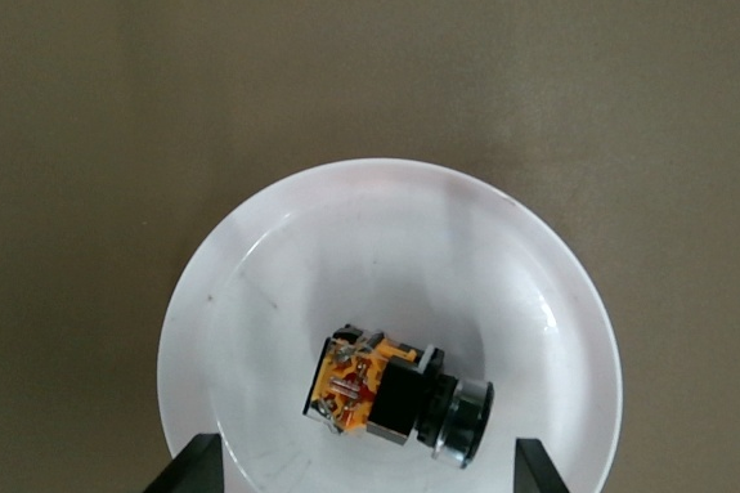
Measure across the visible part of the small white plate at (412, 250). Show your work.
Actual span: about 18.3 cm
Edges: (158, 366), (619, 366)
Span in the image = 619 - 158 = 461 px
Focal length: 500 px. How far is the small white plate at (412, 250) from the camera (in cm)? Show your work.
Depth = focal length * actual span / span in the image = 500 * 18.3 / 461 = 19.8 cm
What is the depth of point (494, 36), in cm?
19.6
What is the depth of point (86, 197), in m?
0.22
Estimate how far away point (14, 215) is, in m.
0.23
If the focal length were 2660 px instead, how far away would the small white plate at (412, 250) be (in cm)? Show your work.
Depth = focal length * actual span / span in the image = 2660 * 18.3 / 461 = 105.6 cm
